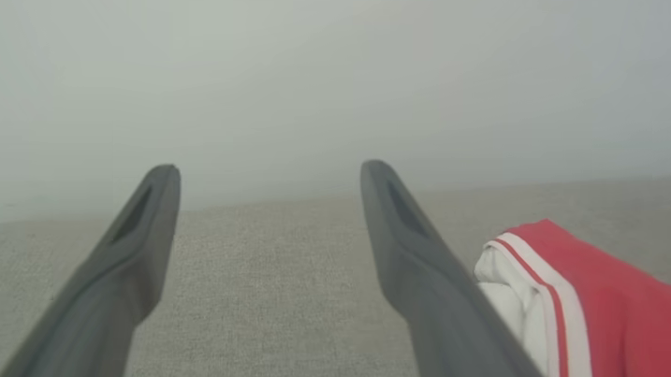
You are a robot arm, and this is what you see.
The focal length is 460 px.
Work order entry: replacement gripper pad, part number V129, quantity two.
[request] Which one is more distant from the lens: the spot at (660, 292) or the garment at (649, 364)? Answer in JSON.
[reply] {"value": "spot at (660, 292)"}
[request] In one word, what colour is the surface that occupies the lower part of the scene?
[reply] Grey
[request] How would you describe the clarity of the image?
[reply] The image appears hazy and low in contrast.
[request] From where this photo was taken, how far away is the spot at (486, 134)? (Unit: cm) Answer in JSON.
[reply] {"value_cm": 65.9}
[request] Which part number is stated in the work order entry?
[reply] V129
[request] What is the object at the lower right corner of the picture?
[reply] A red and white folded cloth
